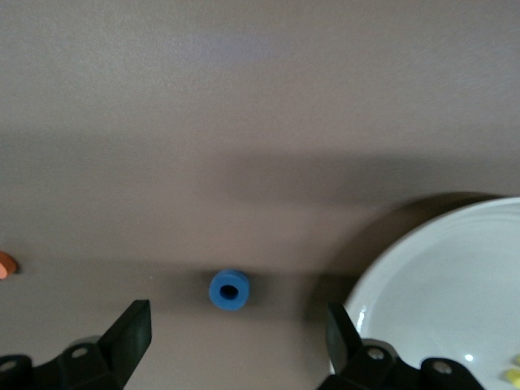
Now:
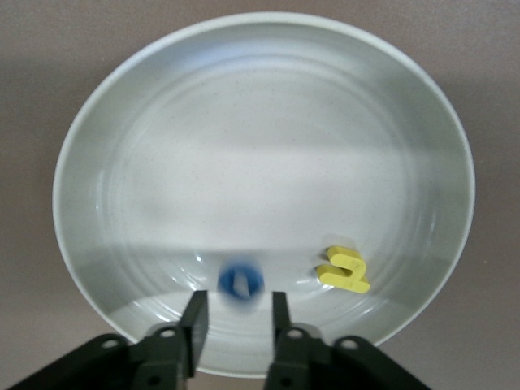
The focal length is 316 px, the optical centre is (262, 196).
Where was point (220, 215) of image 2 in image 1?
[436, 324]
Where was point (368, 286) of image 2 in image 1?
out of view
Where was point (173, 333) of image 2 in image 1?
on the gripper
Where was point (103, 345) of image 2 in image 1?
on the gripper
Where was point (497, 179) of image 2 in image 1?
out of view
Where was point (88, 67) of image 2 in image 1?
[366, 213]
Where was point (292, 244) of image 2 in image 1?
[490, 350]
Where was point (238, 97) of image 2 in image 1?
[472, 238]
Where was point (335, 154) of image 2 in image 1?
out of view
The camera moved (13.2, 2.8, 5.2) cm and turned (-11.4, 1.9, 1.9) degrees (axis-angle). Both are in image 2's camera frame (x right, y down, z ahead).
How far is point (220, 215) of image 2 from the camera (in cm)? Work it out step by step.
Same point in image 1: (436, 324)
Lens distortion: small
Corrected for the turn = (436, 324) rotated by (11.4, -1.9, -1.9) degrees = (416, 249)
Parallax in x = 416 − 220 = 196 px
Pixels from centre = 416 − 262 = 154 px
Depth = (focal length × move right − pixels from centre × move ahead) / parallax = (316 × 13.2 − 154 × 5.2) / 196 = (4171.2 − 800.8) / 196 = 3370.4 / 196 = 17.2 cm
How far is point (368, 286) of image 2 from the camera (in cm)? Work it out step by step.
Same point in image 1: out of view, so can't triangulate
Depth by eye ≈ 18.5 cm
